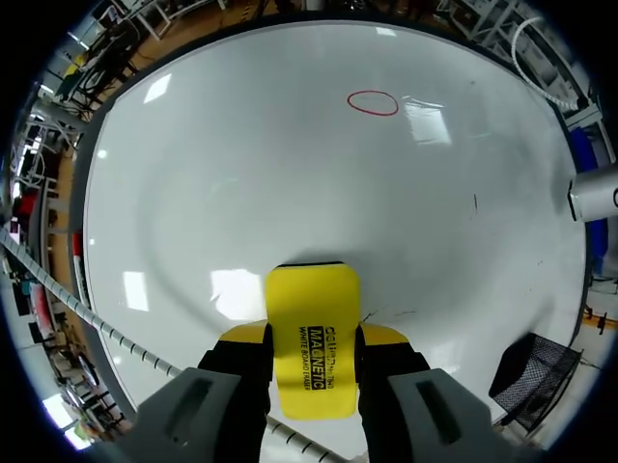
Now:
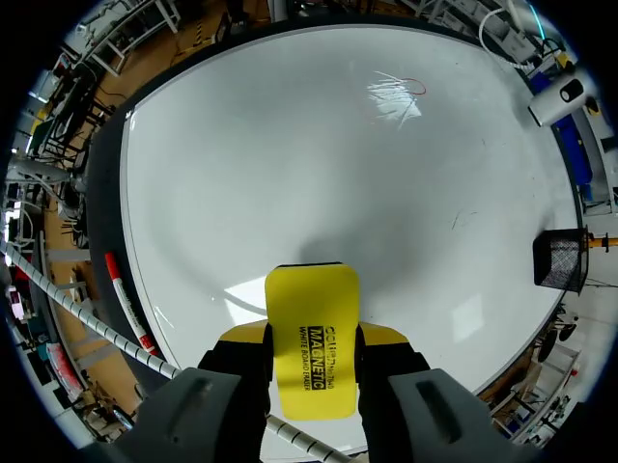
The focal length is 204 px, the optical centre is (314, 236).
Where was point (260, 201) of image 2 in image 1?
[150, 233]
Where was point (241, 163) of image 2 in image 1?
[147, 190]
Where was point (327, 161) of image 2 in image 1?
[207, 205]
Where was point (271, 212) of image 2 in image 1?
[155, 247]
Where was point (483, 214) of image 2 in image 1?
[425, 316]
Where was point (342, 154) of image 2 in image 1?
[224, 198]
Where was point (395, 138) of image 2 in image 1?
[303, 182]
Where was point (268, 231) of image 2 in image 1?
[151, 265]
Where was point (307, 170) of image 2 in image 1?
[187, 211]
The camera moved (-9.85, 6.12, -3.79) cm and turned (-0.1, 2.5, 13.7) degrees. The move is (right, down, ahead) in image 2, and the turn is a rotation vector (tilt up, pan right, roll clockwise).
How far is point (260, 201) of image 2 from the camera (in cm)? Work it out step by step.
In image 1: (150, 233)
Lens distortion: too large to triangulate
Depth by eye ~ 16.6 cm
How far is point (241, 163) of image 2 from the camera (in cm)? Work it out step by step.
In image 1: (147, 190)
Lens distortion: too large to triangulate
Depth by eye ~ 16.8 cm
